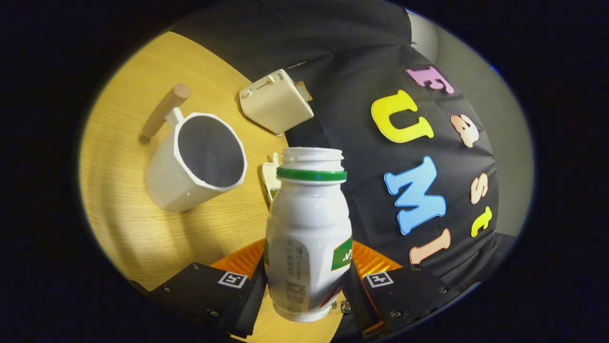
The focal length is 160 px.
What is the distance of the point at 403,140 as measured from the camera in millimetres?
570

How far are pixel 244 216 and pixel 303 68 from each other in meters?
0.932

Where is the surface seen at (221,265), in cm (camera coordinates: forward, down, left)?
(7.9, 6.9, 5.9)

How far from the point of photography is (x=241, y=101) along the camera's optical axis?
1.048 ft

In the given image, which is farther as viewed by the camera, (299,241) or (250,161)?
(250,161)

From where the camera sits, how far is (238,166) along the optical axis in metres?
0.108

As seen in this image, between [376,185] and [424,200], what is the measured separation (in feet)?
0.812

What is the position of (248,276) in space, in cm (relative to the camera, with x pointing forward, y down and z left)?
(7.4, 7.0, 3.6)

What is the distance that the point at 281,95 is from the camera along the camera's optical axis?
0.304 m

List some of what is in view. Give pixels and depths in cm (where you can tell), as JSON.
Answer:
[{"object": "bottle", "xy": [308, 228], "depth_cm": 7.5}, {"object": "round wooden handle", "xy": [166, 109]}]

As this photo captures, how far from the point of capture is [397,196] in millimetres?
573

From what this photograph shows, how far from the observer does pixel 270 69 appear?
0.614 m

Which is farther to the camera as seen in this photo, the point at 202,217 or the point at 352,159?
the point at 352,159

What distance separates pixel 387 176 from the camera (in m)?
0.589

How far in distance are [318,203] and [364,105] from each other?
71.4cm

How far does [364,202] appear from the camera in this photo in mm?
611

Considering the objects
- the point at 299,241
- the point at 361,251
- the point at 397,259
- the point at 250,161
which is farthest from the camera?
the point at 397,259

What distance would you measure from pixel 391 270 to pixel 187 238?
0.533 feet
